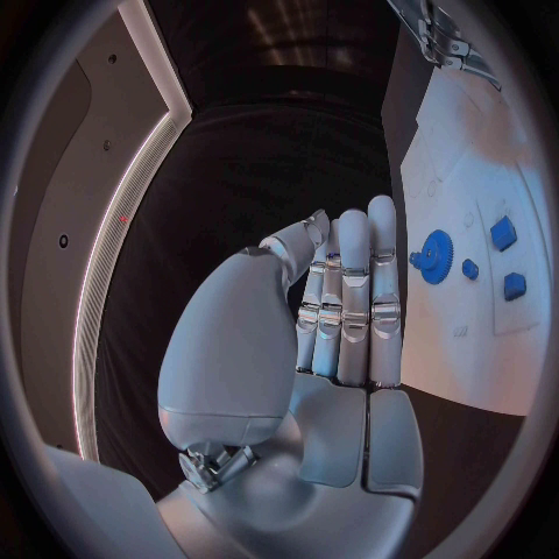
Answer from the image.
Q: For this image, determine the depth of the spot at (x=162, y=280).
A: I'd estimate 25.5 inches.
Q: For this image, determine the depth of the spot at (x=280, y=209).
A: I'd estimate 25.9 inches.
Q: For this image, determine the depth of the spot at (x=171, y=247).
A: I'd estimate 26.8 inches.
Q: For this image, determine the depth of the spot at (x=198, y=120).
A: I'd estimate 37.2 inches.
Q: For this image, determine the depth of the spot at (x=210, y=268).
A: I'd estimate 24.9 inches.
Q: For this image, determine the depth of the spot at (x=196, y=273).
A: I'd estimate 25.0 inches.
